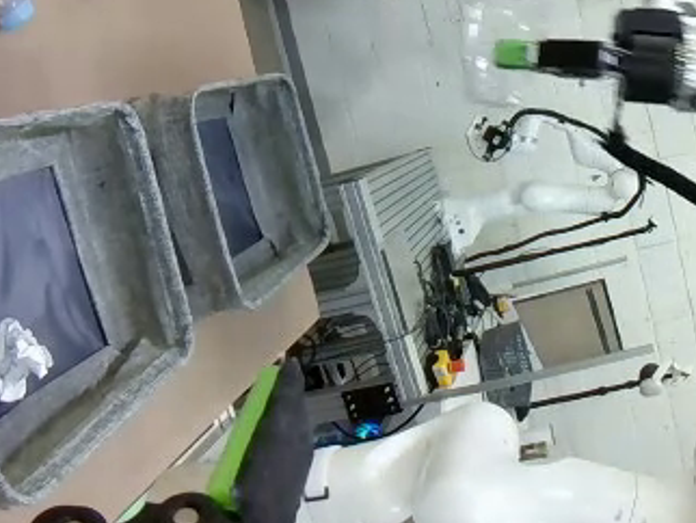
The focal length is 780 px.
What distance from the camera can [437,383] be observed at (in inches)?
86.42

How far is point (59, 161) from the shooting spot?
0.631 metres

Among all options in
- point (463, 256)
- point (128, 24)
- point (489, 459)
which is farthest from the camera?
point (463, 256)

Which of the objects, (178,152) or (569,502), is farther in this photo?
(569,502)

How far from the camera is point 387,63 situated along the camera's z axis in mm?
3391

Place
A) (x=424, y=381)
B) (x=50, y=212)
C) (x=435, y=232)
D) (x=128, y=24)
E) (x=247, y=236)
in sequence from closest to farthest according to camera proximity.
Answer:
(x=50, y=212) → (x=128, y=24) → (x=247, y=236) → (x=424, y=381) → (x=435, y=232)

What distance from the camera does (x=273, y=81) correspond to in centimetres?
96.4

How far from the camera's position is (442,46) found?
10.898 feet

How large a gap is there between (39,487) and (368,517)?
0.546 meters

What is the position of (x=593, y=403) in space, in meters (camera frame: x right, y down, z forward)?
(1.149, 0.695, 3.582)

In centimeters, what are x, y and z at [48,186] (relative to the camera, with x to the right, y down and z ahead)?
(-25.1, -5.6, 62.1)

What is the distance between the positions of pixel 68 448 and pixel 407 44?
3.082 m

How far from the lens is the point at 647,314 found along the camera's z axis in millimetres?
3390

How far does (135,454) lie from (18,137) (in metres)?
0.287

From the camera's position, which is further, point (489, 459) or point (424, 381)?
point (424, 381)

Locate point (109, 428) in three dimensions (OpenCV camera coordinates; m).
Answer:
(-0.169, 0.119, 0.529)

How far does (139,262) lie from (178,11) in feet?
1.240

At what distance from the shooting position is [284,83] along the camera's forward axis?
964 millimetres

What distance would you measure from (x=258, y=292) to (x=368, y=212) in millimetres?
1275

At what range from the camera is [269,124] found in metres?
0.986

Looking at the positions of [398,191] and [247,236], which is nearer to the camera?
[247,236]

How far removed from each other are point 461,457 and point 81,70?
563mm

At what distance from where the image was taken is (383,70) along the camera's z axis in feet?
11.167
